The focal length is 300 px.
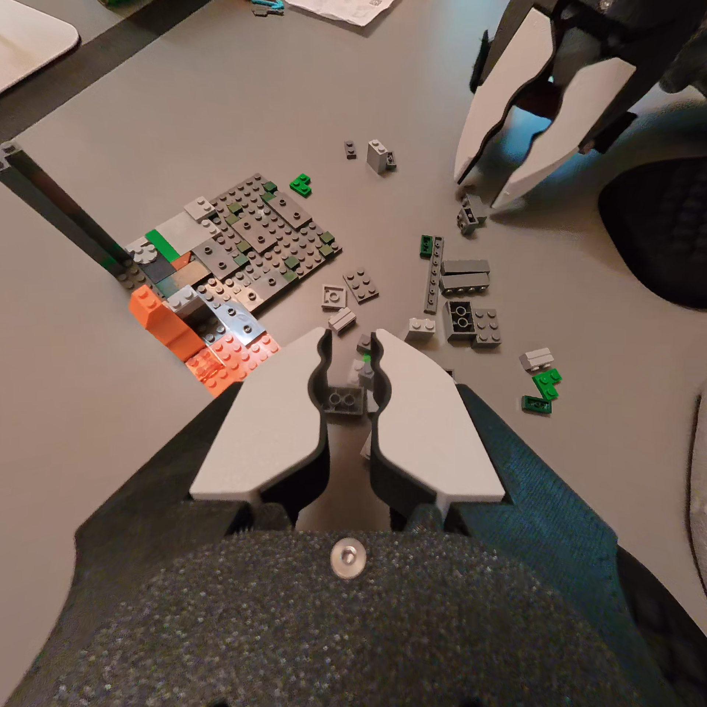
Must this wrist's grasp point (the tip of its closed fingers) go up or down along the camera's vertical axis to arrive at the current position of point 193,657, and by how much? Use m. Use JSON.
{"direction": "down", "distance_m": 0.049}

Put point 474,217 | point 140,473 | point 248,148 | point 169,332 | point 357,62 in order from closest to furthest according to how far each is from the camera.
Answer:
point 140,473, point 169,332, point 474,217, point 248,148, point 357,62

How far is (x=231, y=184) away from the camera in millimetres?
232

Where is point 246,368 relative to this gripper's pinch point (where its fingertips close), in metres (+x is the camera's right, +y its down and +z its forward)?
(-0.064, 0.018, 0.036)

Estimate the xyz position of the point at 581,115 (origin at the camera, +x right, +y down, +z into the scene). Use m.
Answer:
(0.140, -0.146, 0.182)

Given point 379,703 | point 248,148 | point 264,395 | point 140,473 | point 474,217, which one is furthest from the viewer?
point 248,148

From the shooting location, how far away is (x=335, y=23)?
0.313m

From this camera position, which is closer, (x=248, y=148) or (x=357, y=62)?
(x=248, y=148)

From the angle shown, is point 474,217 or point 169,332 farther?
point 474,217

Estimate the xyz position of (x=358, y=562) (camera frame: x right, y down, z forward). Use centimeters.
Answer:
(0.1, 3.5, 5.0)

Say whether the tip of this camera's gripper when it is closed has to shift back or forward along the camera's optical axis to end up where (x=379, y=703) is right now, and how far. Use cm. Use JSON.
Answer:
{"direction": "back", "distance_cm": 10.8}

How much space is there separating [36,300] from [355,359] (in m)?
0.208

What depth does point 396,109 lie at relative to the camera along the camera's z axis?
271 mm

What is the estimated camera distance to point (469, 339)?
0.194m

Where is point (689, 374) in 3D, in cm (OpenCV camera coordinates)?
(22.0, 1.4, 19.4)

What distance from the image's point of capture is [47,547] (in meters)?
0.146

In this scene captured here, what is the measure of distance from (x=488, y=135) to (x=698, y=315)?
195 mm

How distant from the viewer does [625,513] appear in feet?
0.538

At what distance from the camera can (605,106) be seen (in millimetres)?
177

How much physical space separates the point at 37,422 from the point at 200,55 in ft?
1.135

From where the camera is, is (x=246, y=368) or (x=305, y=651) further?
(x=246, y=368)

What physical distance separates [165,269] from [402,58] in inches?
12.31

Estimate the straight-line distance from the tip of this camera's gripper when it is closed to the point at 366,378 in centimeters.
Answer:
4.1

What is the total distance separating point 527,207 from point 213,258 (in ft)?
0.797

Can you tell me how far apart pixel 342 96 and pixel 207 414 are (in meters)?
0.320

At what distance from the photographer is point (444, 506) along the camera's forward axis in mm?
62

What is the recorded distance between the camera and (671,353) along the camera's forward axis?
19.9cm
